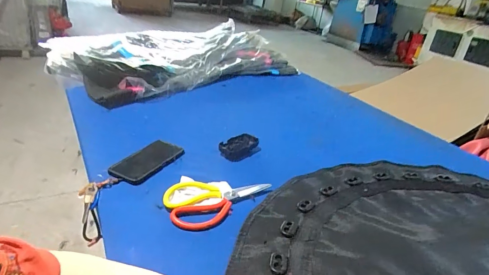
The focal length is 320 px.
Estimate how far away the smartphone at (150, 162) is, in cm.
69.4
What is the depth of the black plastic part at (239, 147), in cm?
78.1
